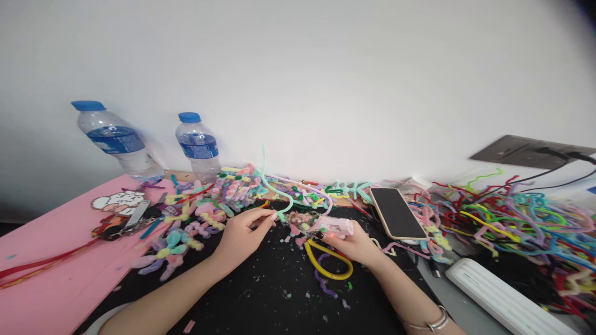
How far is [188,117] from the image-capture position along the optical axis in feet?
0.849

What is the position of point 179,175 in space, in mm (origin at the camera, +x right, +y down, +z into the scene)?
(-327, 28, 403)

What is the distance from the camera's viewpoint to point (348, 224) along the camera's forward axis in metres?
0.222

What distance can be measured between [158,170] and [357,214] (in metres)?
0.525

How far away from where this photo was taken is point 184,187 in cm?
35.2

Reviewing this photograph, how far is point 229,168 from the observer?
35.0cm

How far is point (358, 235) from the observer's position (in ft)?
0.814

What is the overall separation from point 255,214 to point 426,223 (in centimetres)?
39.1

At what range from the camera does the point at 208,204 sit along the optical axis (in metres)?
0.312

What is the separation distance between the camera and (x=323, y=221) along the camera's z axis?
9.03 inches

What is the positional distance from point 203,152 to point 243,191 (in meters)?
0.136

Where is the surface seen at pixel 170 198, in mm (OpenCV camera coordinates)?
(-279, 89, 321)

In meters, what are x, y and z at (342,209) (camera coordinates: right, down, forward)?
(0.116, 0.148, 0.389)

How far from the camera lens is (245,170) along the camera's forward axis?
1.138 feet

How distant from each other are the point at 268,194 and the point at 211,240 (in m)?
0.164

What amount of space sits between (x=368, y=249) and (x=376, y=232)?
0.418ft

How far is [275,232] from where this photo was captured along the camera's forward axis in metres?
0.304
